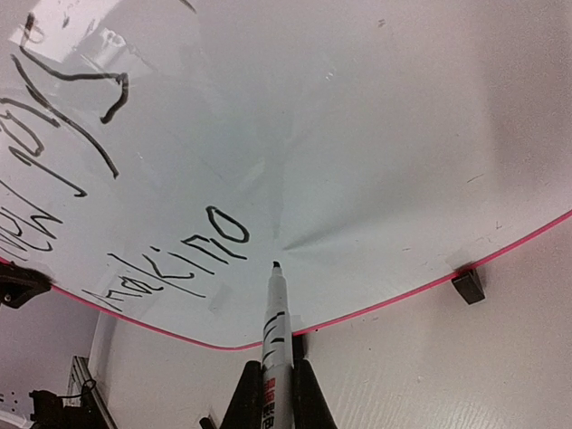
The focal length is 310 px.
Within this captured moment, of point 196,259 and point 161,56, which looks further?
point 196,259

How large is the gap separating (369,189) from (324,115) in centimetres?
4.1

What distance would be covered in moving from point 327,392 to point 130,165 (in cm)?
22.8

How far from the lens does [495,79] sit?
85mm

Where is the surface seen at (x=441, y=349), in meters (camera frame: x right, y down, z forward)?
(0.110, 0.095, 0.188)

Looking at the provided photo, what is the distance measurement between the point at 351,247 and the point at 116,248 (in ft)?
0.41

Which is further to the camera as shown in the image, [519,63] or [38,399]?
[38,399]

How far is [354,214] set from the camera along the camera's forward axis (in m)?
0.14

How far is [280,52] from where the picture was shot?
3.11 inches

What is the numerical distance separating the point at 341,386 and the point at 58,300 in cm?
66.9

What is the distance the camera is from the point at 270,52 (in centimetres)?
7.9

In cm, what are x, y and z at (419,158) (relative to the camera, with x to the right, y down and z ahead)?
(5.1, -2.1, 11.2)

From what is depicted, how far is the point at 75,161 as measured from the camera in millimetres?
104

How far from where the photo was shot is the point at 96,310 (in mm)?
643

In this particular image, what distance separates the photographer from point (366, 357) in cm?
22.3

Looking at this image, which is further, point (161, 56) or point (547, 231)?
point (547, 231)

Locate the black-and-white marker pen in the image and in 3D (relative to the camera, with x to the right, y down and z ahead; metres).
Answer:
(275, 340), at (-0.003, 0.043, 0.100)

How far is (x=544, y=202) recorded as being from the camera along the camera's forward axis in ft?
0.45
